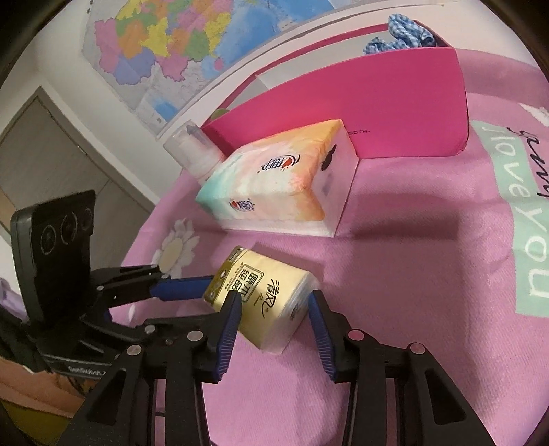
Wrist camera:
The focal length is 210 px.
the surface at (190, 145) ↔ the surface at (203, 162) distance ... 2.3 centimetres
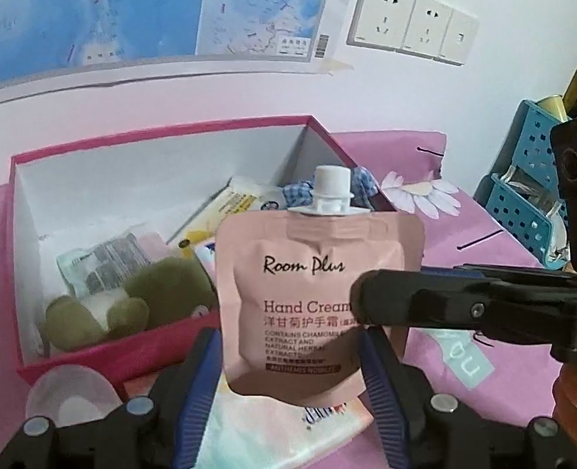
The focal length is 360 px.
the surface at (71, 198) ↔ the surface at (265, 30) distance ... 24.1 centimetres
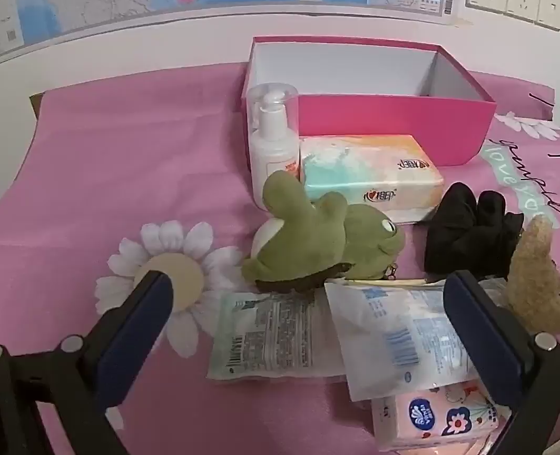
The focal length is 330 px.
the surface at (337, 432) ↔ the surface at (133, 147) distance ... 40.2 centimetres
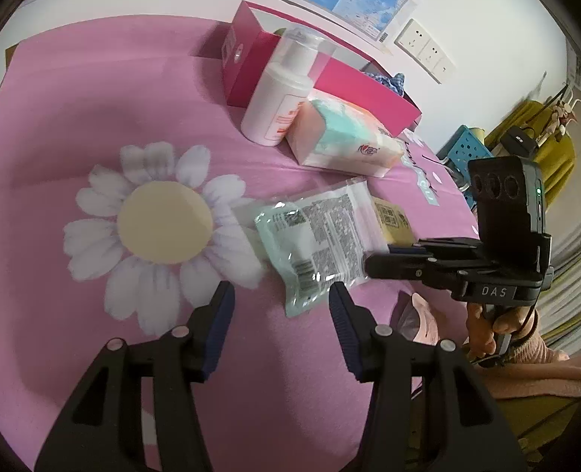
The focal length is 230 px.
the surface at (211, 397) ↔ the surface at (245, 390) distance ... 1.9 centimetres
